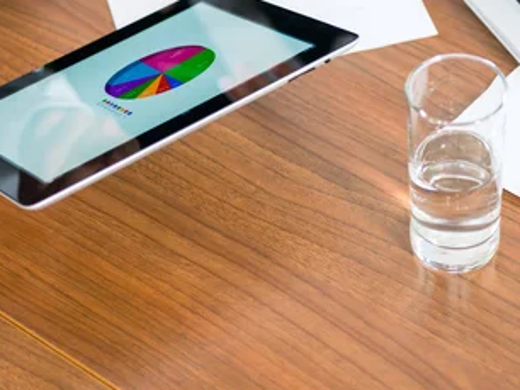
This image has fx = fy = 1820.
Along its longest axis, the glass of water seen at (456, 160) measures 0.12 m.
Side to side, the width of the glass of water seen at (456, 160) is about 0.05 m.
The picture puts the tablet computer seen at (140, 90) at a depth of 1.03 m.
